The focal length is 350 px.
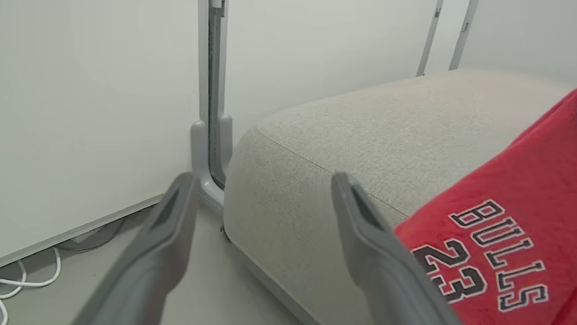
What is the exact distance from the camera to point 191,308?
63.8cm

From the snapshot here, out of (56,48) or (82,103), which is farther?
(82,103)

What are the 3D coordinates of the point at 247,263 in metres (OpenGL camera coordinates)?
(-0.077, -0.188, -0.647)

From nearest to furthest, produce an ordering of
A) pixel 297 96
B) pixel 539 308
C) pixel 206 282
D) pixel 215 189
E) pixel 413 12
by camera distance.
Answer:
1. pixel 539 308
2. pixel 206 282
3. pixel 215 189
4. pixel 297 96
5. pixel 413 12

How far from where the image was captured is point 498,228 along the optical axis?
0.19 meters

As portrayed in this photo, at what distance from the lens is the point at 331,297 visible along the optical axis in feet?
1.54

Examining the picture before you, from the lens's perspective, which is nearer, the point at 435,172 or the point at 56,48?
the point at 435,172

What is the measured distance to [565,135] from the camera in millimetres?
166

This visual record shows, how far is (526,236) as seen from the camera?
17.9cm

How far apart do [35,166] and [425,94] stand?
2.412ft

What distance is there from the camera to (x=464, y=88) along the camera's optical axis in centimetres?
76.1

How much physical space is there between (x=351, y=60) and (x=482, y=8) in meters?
0.55

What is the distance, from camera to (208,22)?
714mm

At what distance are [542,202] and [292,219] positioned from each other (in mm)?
349

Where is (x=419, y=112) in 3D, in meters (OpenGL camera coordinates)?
(0.223, 0.086, -0.597)

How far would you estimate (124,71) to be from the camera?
2.055 ft

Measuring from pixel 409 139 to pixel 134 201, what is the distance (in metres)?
0.58
